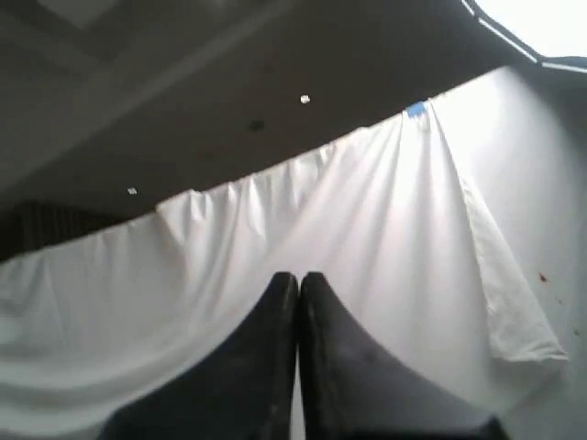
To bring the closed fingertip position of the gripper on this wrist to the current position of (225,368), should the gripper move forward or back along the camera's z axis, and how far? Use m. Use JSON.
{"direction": "back", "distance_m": 0.050}

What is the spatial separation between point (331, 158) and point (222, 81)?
198.3 centimetres

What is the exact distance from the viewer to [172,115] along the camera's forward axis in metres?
3.325

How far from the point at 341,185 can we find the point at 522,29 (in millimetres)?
626

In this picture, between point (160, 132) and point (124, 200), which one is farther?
point (124, 200)

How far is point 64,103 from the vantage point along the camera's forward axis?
3075 mm

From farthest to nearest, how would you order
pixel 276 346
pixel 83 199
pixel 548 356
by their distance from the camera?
pixel 83 199 > pixel 548 356 > pixel 276 346

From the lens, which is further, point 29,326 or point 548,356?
point 29,326

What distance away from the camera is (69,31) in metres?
2.526

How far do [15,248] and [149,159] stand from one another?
3.908ft

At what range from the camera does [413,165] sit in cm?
121.9

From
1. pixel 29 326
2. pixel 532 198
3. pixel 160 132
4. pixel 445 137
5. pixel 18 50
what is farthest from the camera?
pixel 160 132

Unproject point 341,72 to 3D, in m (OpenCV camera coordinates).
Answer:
(0.324, -0.858, 3.027)

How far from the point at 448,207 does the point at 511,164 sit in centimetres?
18.9

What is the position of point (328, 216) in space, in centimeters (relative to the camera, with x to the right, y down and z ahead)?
(9.7, 4.3, 123.1)

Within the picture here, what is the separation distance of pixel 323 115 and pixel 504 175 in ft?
8.076

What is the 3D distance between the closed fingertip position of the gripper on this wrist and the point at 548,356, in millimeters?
1056

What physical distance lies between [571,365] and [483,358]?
179 millimetres

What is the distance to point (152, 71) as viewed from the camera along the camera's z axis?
289.2 centimetres

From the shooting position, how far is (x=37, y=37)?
8.298 ft

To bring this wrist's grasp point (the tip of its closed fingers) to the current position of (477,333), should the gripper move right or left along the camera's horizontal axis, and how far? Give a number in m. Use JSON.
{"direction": "right", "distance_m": 0.432}

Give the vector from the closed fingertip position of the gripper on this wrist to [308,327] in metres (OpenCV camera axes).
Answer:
(0.002, -0.008, -0.027)

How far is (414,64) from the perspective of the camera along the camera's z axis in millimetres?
2977

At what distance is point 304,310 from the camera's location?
0.317 feet

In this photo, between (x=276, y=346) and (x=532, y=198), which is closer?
(x=276, y=346)

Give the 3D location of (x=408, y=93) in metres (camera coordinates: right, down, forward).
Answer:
(0.837, -0.779, 3.291)

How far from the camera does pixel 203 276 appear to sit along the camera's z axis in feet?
4.325
